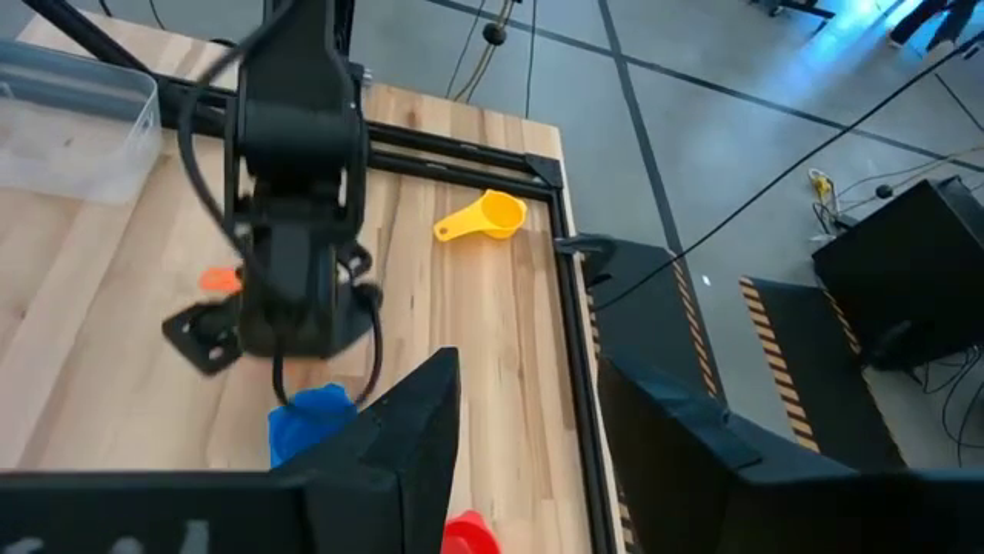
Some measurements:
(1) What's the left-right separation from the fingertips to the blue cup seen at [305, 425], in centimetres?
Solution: 18.5 to the left
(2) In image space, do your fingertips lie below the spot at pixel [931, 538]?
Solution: no
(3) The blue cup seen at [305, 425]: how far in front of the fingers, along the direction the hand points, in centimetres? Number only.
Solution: 29.9
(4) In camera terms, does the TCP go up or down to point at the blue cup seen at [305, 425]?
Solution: down
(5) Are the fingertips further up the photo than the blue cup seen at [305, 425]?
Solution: yes
